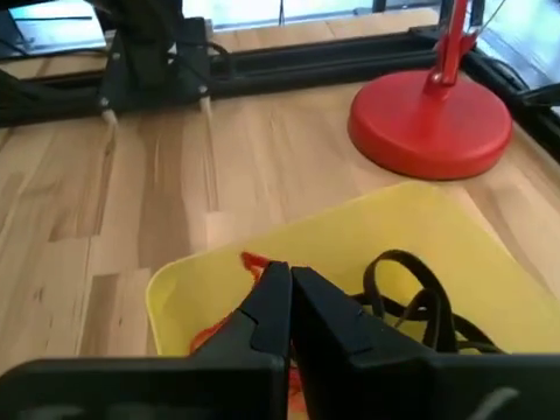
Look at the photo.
[request] For the log: distance between pixel <209, 55> and pixel <432, 330>?
[1] 38.8 cm
[2] 80.5 cm
[3] 18.7 cm
[reply] 1
[request] Looking at this photo, what's the depth of pixel <331, 146>?
[1] 17.5 cm
[2] 37.4 cm
[3] 171.4 cm
[4] 80.1 cm
[reply] 2
[request] Which is the closer of the two, pixel <50, 236> or pixel <146, 105>?
[1] pixel <50, 236>
[2] pixel <146, 105>
[reply] 1
